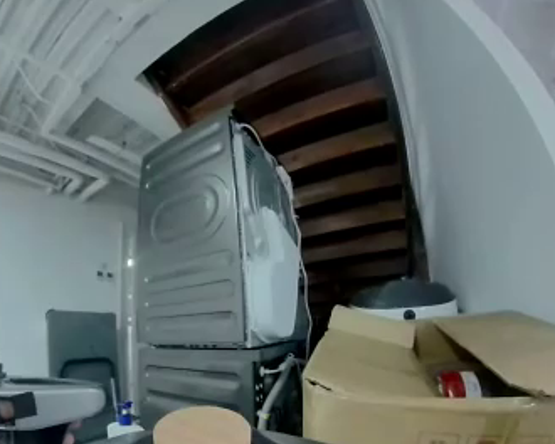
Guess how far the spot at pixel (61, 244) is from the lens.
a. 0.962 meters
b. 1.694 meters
b.
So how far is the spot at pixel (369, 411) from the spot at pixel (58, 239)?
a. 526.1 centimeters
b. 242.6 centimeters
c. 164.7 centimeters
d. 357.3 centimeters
b.
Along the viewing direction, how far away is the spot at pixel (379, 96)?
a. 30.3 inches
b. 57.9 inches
b.
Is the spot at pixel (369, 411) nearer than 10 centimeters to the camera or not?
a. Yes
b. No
b.
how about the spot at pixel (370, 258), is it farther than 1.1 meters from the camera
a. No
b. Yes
b.
